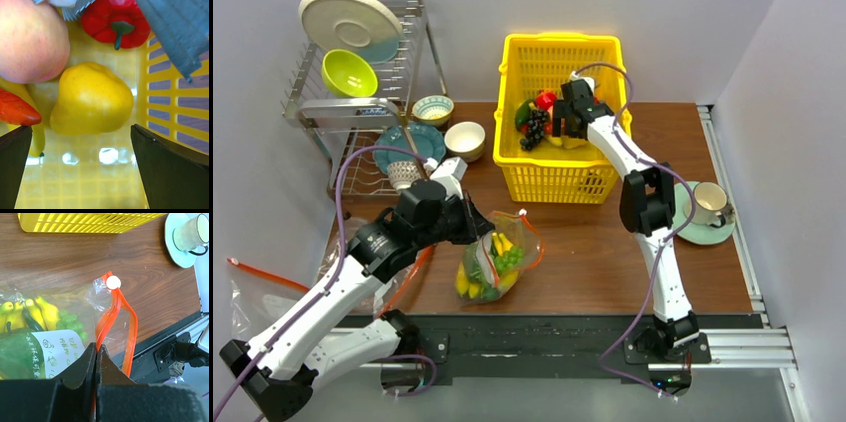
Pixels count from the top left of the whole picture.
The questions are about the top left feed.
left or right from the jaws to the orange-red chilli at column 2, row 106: Left.
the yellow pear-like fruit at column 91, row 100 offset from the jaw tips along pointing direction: 1.5 cm.
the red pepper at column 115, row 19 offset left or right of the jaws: 3.1 cm to the right.
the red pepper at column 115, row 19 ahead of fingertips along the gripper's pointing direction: 7.3 cm.
